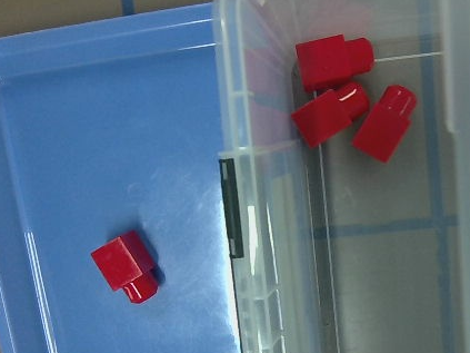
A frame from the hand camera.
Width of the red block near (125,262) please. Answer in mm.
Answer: About 40 millimeters.
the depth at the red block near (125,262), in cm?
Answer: About 42.2 centimeters.
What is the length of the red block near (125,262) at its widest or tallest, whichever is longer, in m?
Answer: About 0.057 meters.
